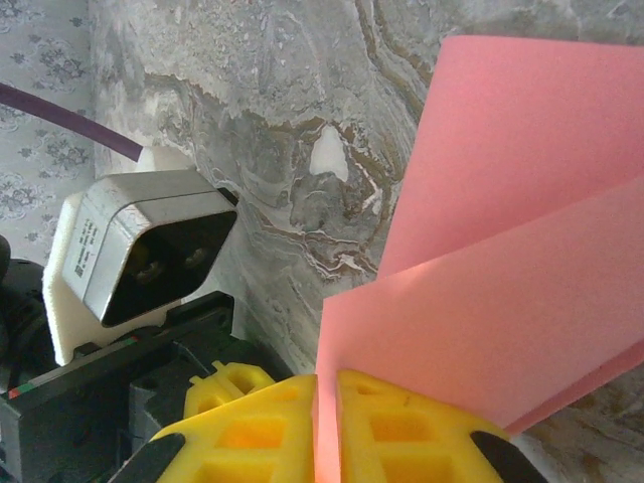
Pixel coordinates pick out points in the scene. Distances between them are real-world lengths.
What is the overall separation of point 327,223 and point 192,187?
0.046 metres

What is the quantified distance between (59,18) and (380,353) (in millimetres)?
633

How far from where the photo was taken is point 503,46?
8.2cm

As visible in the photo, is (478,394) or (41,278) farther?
(41,278)

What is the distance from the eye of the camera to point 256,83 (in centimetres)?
17.1

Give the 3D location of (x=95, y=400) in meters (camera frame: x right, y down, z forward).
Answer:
(-0.072, 0.050, 0.123)

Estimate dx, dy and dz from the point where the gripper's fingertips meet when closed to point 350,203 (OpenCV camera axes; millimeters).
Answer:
(8, -48, 34)

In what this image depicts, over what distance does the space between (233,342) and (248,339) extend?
37mm

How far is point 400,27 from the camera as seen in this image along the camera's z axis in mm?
106

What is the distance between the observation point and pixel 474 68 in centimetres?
8.7

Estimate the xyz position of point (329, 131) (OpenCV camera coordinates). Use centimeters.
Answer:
(0.2, -3.8, 13.4)

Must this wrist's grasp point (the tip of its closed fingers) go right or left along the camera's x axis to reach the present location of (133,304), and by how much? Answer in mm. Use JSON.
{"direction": "left", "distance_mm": 59}

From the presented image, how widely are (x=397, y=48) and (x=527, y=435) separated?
0.101 metres

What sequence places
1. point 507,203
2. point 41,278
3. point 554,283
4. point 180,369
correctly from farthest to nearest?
point 41,278 > point 180,369 > point 507,203 > point 554,283

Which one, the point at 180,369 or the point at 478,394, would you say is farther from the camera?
the point at 180,369

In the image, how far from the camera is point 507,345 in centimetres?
6.5

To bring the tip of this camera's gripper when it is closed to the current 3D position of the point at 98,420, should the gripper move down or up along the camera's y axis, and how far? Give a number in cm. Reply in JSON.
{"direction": "down", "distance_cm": 2.2}

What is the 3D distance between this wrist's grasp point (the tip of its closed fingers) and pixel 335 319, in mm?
17

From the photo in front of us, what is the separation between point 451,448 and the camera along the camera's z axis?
5.9cm

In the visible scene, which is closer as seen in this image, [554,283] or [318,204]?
[554,283]

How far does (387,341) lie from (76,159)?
0.611 meters

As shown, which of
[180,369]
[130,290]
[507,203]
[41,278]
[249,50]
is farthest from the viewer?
[41,278]

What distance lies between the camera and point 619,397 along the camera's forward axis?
0.072 meters

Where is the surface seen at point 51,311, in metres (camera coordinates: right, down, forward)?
(-0.088, 0.022, 0.126)

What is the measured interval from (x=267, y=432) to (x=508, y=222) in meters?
0.064

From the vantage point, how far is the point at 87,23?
52.6 centimetres

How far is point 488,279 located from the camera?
6.5 centimetres
